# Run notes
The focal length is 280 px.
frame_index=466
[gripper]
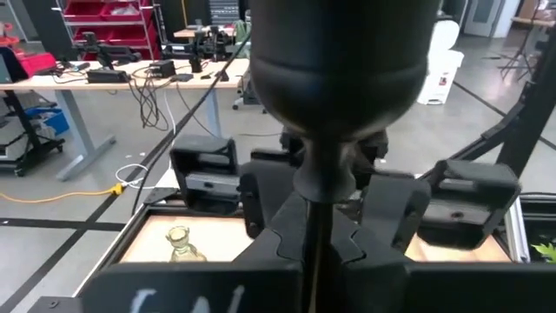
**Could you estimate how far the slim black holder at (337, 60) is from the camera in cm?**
5 centimetres

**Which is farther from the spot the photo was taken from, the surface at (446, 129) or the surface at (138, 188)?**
The surface at (446, 129)

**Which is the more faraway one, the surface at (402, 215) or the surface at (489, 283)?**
The surface at (402, 215)

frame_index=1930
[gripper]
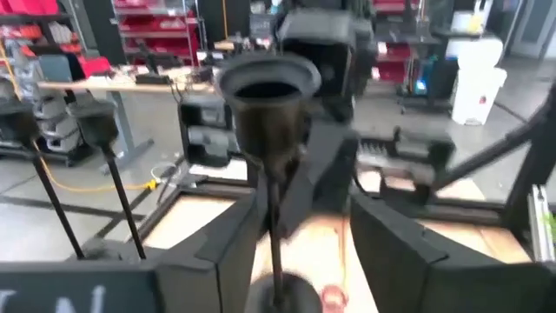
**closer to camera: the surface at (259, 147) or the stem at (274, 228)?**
The surface at (259, 147)

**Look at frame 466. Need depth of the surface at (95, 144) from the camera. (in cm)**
278 centimetres

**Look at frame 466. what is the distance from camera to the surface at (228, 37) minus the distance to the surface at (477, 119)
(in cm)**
-66 centimetres

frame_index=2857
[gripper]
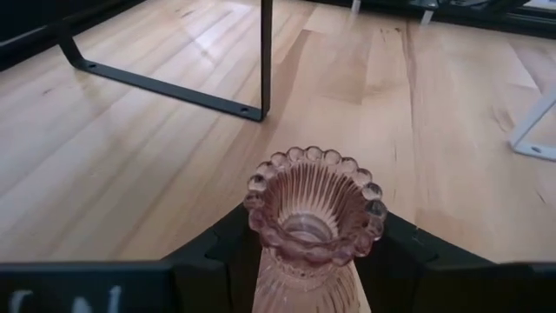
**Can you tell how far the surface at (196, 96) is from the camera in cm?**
26 centimetres

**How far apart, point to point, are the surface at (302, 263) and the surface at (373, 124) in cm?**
20 centimetres

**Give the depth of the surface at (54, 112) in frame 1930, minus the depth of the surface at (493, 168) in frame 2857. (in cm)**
224 centimetres

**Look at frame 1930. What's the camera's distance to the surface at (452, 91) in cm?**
368 centimetres

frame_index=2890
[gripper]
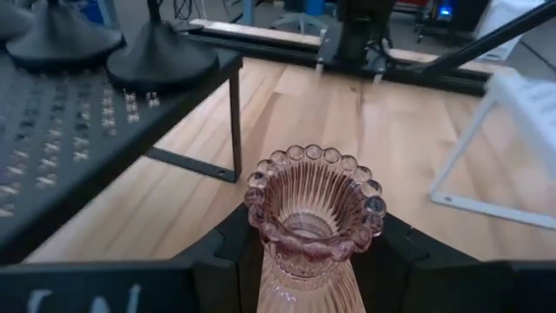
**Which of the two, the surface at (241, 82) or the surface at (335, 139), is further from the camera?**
The surface at (241, 82)

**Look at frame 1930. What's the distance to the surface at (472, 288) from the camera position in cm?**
5 centimetres

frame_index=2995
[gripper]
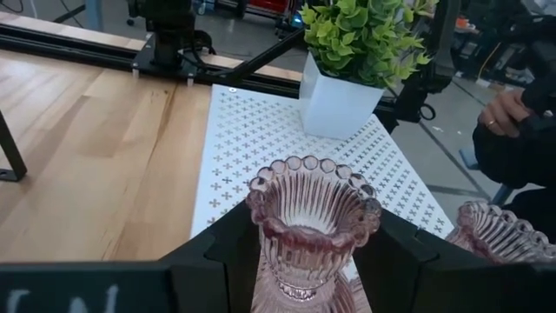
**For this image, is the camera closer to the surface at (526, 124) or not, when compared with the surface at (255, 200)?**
No

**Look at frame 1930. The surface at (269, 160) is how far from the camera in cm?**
10 centimetres

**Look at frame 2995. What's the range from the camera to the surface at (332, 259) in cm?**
8 centimetres

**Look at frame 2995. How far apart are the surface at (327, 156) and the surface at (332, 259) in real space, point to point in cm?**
21 centimetres

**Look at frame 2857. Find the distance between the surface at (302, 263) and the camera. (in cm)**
8 centimetres

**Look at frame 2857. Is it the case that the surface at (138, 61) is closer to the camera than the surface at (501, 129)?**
No

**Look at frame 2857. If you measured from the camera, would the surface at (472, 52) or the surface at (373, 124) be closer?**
The surface at (373, 124)

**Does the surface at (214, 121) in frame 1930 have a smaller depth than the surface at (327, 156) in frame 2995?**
Yes

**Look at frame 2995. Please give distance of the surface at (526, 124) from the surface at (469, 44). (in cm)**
558 centimetres

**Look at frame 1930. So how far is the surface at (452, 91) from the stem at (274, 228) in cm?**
431 centimetres

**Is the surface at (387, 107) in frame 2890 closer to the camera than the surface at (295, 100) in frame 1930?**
No

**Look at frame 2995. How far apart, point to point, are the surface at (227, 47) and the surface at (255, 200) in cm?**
345 centimetres

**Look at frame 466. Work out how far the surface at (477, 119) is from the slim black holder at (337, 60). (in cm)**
379 centimetres

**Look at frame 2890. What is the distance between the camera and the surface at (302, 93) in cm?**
46 centimetres

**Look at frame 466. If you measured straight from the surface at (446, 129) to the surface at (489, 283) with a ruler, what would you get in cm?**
340 centimetres

